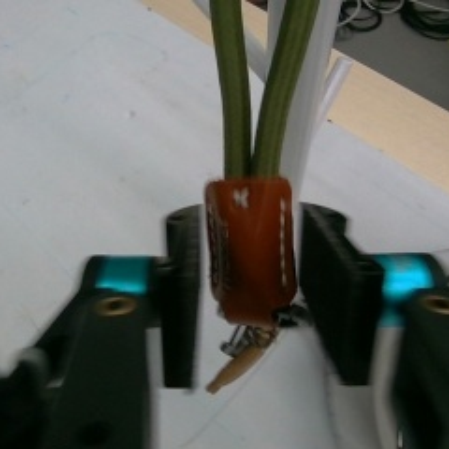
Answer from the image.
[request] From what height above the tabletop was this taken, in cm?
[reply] 23.8 cm.
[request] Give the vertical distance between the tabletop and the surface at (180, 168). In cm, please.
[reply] 0.0 cm.
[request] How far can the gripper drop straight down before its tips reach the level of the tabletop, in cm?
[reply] 13.3 cm.
